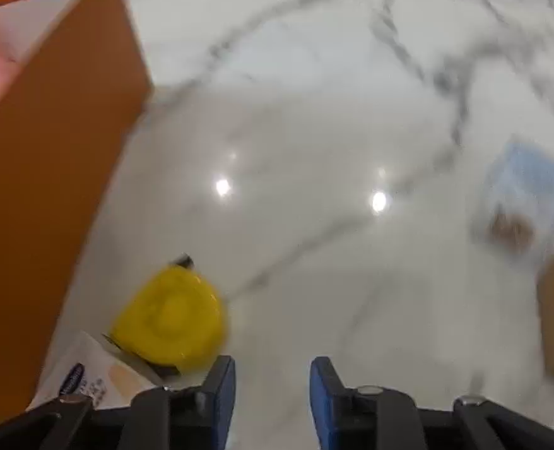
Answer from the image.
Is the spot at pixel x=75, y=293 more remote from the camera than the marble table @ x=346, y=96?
No.
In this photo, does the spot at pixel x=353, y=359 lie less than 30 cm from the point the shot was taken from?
Yes.
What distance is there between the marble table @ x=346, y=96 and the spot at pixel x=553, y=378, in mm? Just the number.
230
